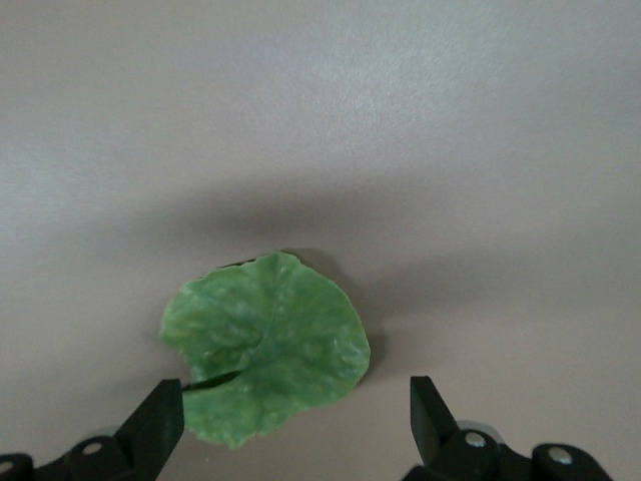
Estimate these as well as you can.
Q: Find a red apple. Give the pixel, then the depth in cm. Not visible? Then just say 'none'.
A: none
Q: From where this photo was taken, how far away is the spot at <445, 28> in cm?
A: 19.0
Q: Does this frame include the flat crinkled lettuce leaf?
A: Yes.
